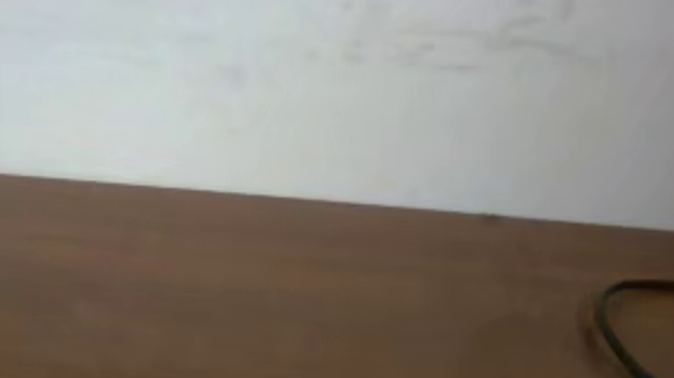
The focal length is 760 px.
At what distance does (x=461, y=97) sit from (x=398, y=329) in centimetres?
21.3

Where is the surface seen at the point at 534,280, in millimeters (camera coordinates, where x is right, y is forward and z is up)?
(128, 548, -63)

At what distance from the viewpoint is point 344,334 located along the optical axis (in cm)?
46.1

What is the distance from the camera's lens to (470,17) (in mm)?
590

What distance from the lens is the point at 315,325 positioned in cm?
46.6

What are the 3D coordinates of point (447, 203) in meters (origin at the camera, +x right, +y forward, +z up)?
(0.084, 0.644, -0.013)

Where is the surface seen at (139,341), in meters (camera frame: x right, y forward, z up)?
(-0.113, 0.426, -0.088)

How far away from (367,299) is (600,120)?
0.775 feet

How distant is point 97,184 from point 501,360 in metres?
0.358

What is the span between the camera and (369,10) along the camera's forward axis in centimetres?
58.7

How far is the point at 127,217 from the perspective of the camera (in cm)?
57.8

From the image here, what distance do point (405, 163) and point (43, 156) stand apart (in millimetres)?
301

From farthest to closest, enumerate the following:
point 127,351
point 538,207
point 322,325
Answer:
point 538,207
point 322,325
point 127,351

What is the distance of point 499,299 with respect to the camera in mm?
522

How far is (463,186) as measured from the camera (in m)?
0.639

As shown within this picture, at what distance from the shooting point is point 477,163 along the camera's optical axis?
63.1 centimetres

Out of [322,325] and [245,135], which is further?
[245,135]

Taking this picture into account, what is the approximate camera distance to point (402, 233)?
59.9cm

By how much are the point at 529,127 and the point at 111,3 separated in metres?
0.330

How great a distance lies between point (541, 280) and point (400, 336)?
130mm

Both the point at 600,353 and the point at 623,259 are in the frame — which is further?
the point at 623,259

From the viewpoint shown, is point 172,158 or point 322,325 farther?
point 172,158

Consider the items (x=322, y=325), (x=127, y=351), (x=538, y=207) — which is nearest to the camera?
(x=127, y=351)
